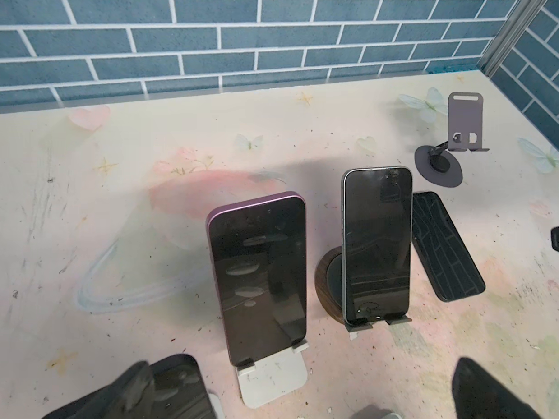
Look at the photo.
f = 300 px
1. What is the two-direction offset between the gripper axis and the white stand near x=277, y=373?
1.0in to the left, 7.7in down
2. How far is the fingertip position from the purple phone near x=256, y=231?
About 4.8in
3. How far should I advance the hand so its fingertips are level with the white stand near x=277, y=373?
About 5.0in
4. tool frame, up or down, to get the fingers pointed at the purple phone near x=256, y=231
Down
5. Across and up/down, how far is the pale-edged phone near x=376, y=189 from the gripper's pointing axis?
2.7in to the right, 1.5in down
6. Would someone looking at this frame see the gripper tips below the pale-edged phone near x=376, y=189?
Yes
